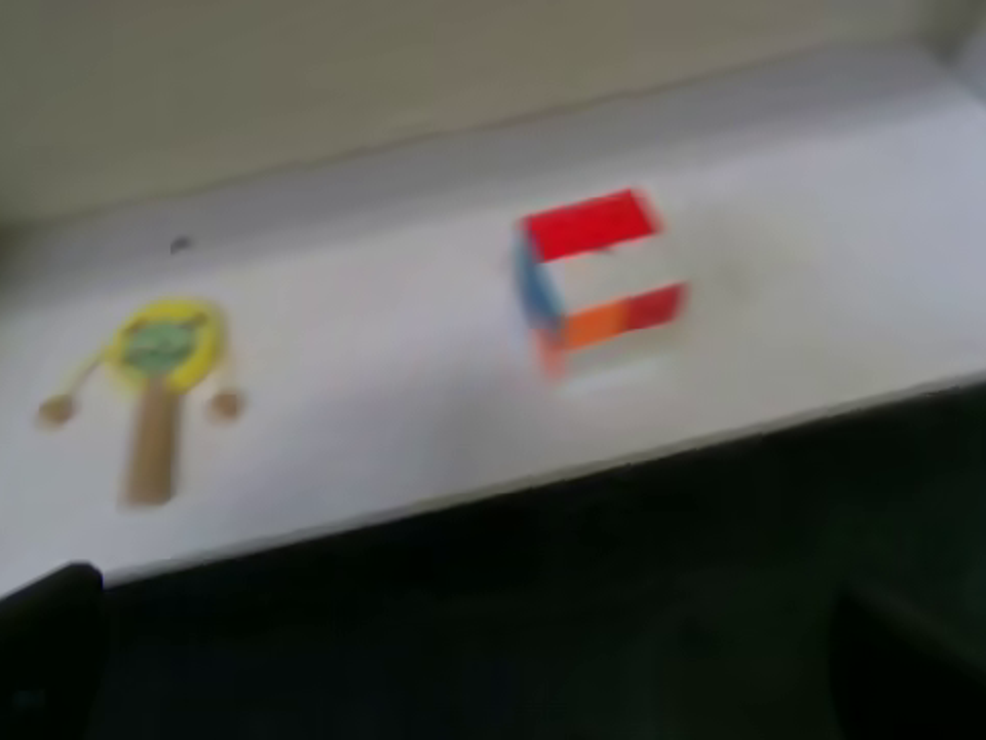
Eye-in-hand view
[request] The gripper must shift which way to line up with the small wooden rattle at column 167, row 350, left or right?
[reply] left
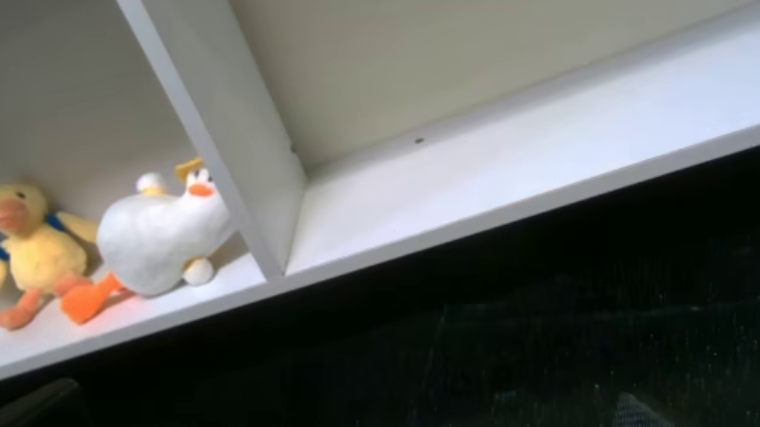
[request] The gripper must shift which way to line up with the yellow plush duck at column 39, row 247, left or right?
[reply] left
